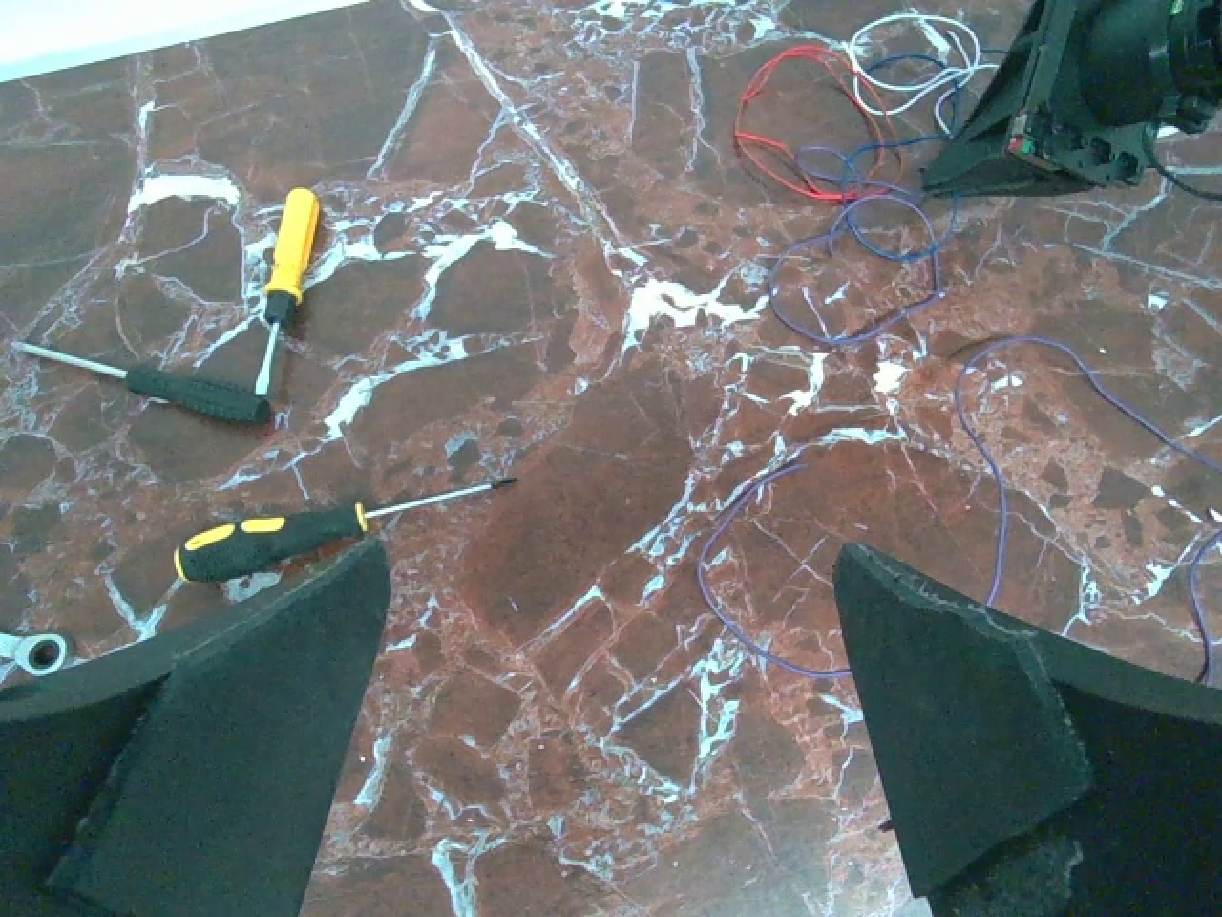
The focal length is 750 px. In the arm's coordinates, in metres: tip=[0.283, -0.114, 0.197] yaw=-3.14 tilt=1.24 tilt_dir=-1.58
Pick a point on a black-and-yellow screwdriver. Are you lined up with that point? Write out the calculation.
Black-and-yellow screwdriver: at (235, 549)
Where the gripper would land if it went straight down: (589, 661)
Offset right in the image: about -0.160 m
Offset up in the image: about 0.046 m
Image right, in the arm's axes = (cos(yaw), sin(yaw)) = (cos(-3.14), sin(-3.14)) = (-1.000, -0.002)
Image up, in the arm's axes = (-sin(yaw), cos(yaw)) = (0.002, -1.000)
Move = offset right * image right + offset up * image up = -0.160 * (-1.000, -0.002) + 0.046 * (0.002, -1.000) = (0.160, -0.046) m
Goal = tip + move = (0.283, -0.114) + (0.160, -0.046) = (0.443, -0.160) m
Distance to move = sqrt(0.160^2 + (-0.046)^2) = 0.166 m
Lined up (within 0.02 m)? 0.166 >= 0.02, so no
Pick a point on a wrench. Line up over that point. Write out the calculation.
Wrench: at (41, 654)
Where the gripper would land if it went straight down: (589, 661)
Offset right in the image: about -0.250 m
Offset up in the image: about 0.001 m
Image right, in the arm's axes = (cos(yaw), sin(yaw)) = (cos(-3.14), sin(-3.14)) = (-1.000, -0.002)
Image up, in the arm's axes = (-sin(yaw), cos(yaw)) = (0.002, -1.000)
Move = offset right * image right + offset up * image up = -0.250 * (-1.000, -0.002) + 0.001 * (0.002, -1.000) = (0.250, -0.001) m
Goal = tip + move = (0.283, -0.114) + (0.250, -0.001) = (0.533, -0.115) m
Distance to move = sqrt(0.250^2 + (-0.001)^2) = 0.250 m
Lined up before moving (within 0.02 m)? 0.250 >= 0.02, so no
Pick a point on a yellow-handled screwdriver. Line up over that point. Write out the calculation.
Yellow-handled screwdriver: at (298, 224)
Where the gripper would land if it went straight down: (589, 661)
Offset right in the image: about -0.164 m
Offset up in the image: about 0.233 m
Image right, in the arm's axes = (cos(yaw), sin(yaw)) = (cos(-3.14), sin(-3.14)) = (-1.000, -0.002)
Image up, in the arm's axes = (-sin(yaw), cos(yaw)) = (0.002, -1.000)
Move = offset right * image right + offset up * image up = -0.164 * (-1.000, -0.002) + 0.233 * (0.002, -1.000) = (0.164, -0.233) m
Goal = tip + move = (0.283, -0.114) + (0.164, -0.233) = (0.447, -0.347) m
Distance to move = sqrt(0.164^2 + (-0.233)^2) = 0.285 m
Lined up before moving (within 0.02 m)? 0.285 >= 0.02, so no
